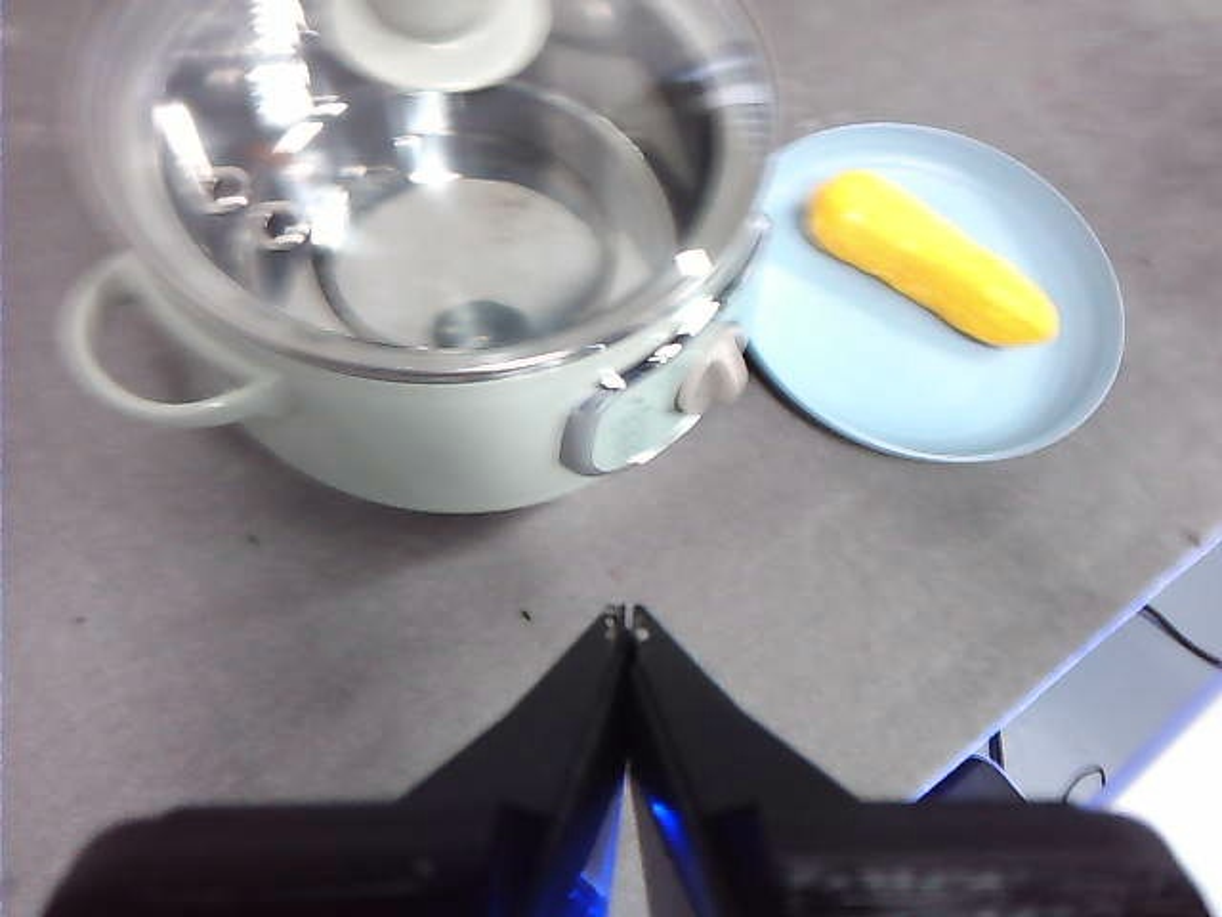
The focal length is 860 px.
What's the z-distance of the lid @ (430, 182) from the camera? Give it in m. About 0.412 m
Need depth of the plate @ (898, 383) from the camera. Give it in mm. About 429 mm
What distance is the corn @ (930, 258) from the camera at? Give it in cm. About 42.4 cm
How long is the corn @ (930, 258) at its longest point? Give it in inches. About 5.5 in
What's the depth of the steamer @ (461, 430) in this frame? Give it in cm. About 29.3 cm
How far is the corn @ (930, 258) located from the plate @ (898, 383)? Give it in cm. About 6.2 cm
